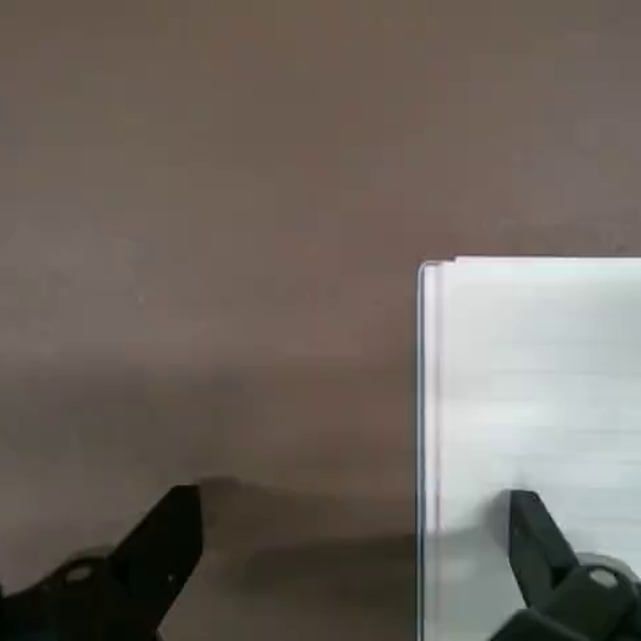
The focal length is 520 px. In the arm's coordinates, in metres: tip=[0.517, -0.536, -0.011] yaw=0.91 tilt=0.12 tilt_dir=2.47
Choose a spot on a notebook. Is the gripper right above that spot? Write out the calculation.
Notebook: at (634, 391)
Where the gripper would land: (357, 495)
Gap right in the image ≈ 0.078 m
Gap up in the image ≈ 0.032 m
Image right, in the arm's axes = (cos(yaw), sin(yaw)) = (cos(0.91), sin(0.91)) = (0.614, 0.790)
Image up, in the arm's axes = (-sin(yaw), cos(yaw)) = (-0.790, 0.614)
Move = gap right × image right + gap up × image up = 0.078 × (0.614, 0.790) + 0.032 × (-0.790, 0.614) = (0.023, 0.081) m
Target = tip + move = (0.517, -0.536) + (0.023, 0.081) = (0.540, -0.455) m
Length of the move = √(0.023² + 0.081²) = 0.084 m
Lined up (within 0.02 m)? 0.084 ≥ 0.02, so no
